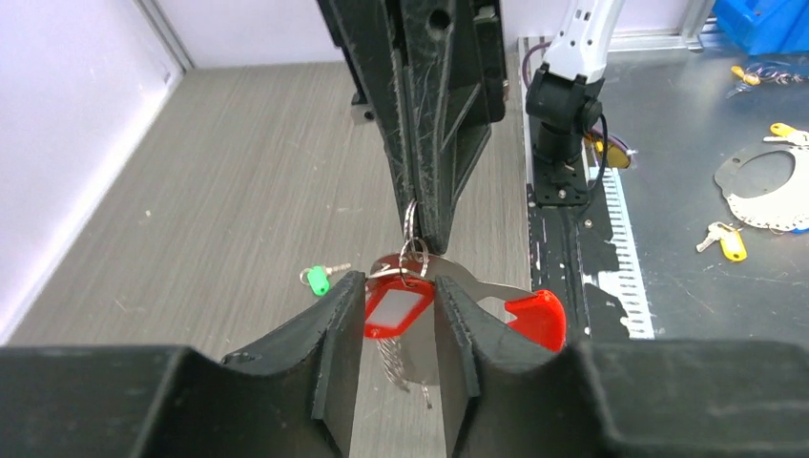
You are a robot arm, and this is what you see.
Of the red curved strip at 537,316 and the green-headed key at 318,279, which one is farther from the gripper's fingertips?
green-headed key

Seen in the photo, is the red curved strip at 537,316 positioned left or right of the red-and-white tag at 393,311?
right

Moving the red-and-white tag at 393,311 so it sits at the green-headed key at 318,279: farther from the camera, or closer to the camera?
farther

